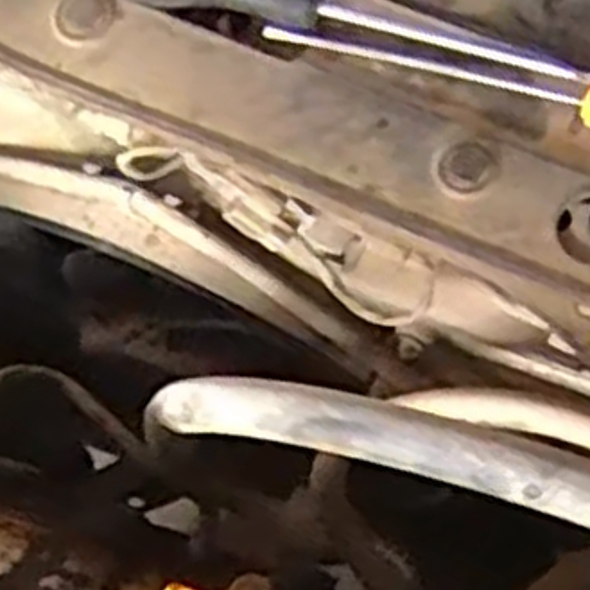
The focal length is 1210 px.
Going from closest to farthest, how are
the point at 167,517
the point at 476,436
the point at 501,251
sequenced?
1. the point at 476,436
2. the point at 501,251
3. the point at 167,517

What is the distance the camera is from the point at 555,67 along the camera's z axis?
0.518m

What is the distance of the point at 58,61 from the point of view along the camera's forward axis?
1.829ft

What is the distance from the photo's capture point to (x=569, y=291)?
19.20 inches

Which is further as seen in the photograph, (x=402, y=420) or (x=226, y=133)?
(x=226, y=133)

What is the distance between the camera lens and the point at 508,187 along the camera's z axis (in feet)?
1.663

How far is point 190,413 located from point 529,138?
0.624 ft

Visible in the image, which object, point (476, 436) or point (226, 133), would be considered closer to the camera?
point (476, 436)

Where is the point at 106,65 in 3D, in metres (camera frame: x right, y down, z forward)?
(-0.084, -0.102, 0.555)

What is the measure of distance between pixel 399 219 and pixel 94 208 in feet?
0.652

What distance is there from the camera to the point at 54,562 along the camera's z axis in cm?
63.0

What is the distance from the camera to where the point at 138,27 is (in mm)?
560

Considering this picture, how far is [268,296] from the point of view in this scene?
0.623m

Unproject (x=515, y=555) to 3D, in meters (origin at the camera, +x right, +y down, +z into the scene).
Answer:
(0.131, 0.155, 0.707)

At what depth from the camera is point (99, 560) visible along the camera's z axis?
0.643m

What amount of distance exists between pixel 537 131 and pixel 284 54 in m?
0.119

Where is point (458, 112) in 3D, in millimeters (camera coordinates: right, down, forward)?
(71, -80, 528)

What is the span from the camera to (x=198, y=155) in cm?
54.4

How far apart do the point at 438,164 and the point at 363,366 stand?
16.1 centimetres

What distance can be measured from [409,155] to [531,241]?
0.215 feet

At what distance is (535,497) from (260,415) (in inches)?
4.67

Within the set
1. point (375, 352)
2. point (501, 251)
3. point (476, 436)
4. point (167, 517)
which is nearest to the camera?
point (476, 436)
